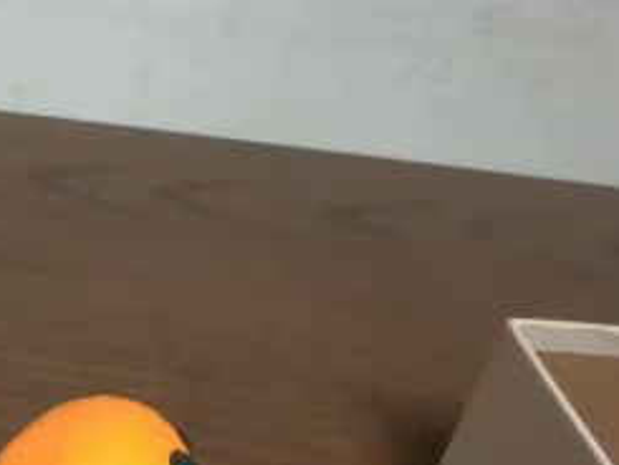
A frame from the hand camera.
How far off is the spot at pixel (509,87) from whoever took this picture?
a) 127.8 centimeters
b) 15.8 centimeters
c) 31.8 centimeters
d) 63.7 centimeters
d)
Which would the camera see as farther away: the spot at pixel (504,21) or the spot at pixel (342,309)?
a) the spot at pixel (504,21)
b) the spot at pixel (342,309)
a)
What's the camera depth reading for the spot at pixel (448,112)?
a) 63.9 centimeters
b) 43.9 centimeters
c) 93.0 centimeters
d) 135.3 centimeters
a)
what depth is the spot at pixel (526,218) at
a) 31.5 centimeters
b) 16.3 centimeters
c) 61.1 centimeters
c)
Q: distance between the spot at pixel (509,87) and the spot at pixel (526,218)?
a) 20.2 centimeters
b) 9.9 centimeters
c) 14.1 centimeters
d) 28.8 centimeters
b)
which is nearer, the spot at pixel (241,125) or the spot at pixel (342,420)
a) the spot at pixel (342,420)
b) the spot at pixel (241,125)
a)
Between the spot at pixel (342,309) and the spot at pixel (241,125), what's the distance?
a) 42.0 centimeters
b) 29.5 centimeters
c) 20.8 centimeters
c)
